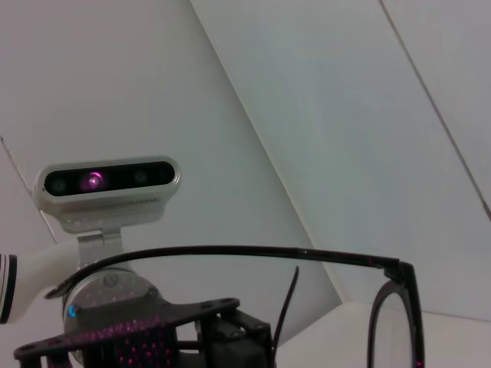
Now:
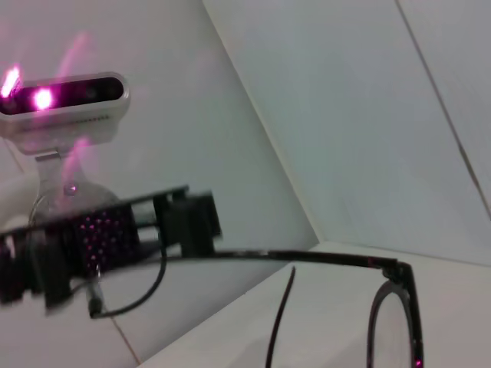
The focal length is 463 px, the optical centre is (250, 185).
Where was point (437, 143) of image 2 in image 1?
[461, 201]
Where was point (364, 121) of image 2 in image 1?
[385, 179]
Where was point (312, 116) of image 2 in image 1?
[333, 175]
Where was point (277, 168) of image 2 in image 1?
[298, 226]
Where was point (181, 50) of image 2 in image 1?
[205, 114]
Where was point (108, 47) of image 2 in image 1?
[137, 112]
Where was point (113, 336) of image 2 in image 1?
out of view
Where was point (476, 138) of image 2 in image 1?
out of view
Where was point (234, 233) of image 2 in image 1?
[255, 292]
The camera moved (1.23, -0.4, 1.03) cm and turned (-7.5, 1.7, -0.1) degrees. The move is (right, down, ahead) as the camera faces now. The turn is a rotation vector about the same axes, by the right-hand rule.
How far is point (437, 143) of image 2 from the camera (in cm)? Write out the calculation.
Match in image 1: (461, 201)
Lens distortion: small
Without the rotation = (461, 201) rotated by (7.5, -1.7, 0.1) degrees = (445, 141)
Shift in x = 445 − 437 = 8 px, too small to triangulate
Depth by eye ≈ 49.7 cm
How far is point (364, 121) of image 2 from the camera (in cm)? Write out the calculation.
Match in image 1: (385, 179)
Lens distortion: small
Without the rotation = (385, 179) rotated by (7.5, -1.7, 0.1) degrees = (372, 118)
Shift in x = 372 − 364 = 8 px, too small to triangulate
Depth by eye ≈ 58.5 cm
